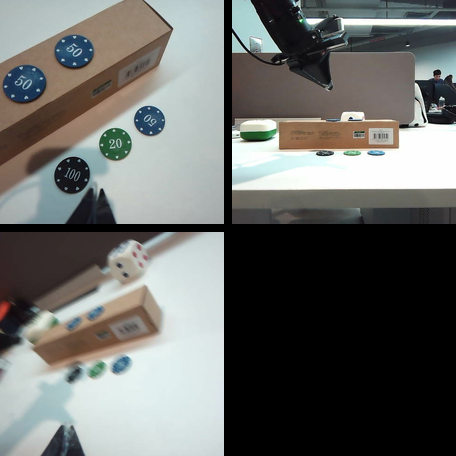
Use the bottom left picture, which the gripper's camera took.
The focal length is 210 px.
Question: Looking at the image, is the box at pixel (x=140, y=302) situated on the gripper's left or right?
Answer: right

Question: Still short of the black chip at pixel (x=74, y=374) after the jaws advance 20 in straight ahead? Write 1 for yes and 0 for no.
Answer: 0

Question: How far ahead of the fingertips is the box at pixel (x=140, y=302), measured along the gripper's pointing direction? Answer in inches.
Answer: 10.5

